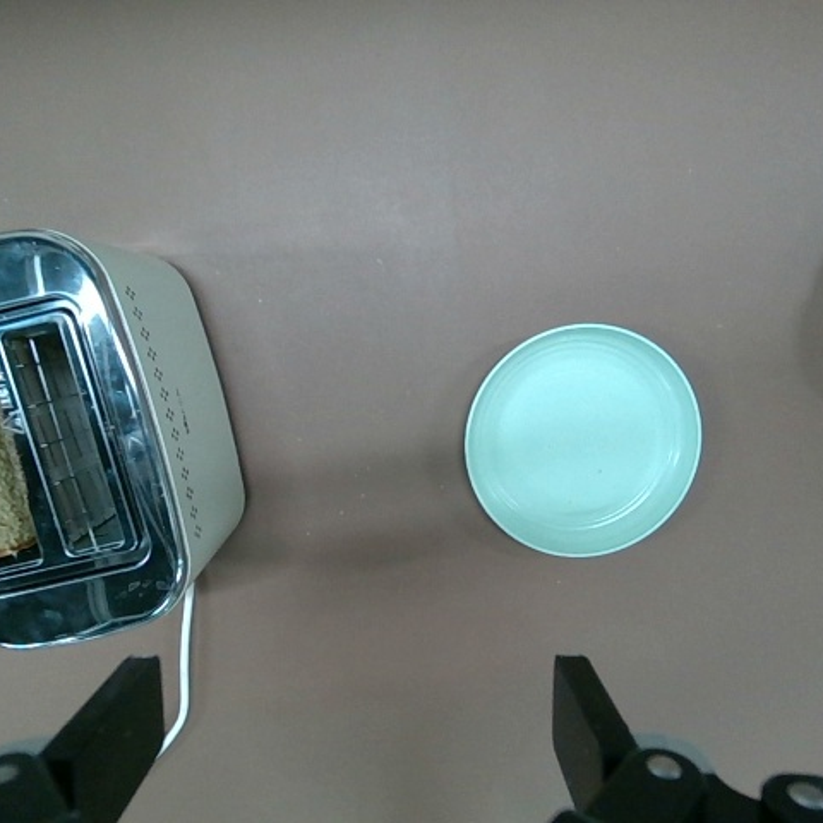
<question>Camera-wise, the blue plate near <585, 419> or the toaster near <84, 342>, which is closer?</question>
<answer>toaster</answer>
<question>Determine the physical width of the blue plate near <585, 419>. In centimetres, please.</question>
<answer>19.8</answer>
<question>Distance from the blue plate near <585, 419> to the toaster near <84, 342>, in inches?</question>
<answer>15.4</answer>
